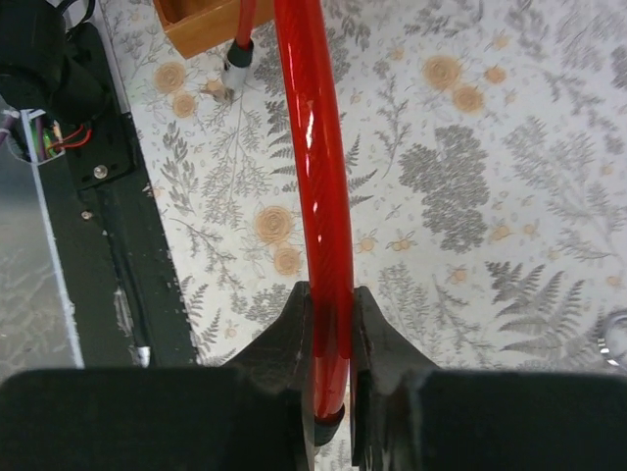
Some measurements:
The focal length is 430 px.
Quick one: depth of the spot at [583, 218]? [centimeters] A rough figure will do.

39 centimeters

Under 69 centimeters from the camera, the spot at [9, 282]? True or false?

True

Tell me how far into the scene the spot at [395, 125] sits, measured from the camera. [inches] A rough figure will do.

17 inches

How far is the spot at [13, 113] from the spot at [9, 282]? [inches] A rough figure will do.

8 inches

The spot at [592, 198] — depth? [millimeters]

391 millimeters

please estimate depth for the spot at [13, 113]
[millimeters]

515 millimeters

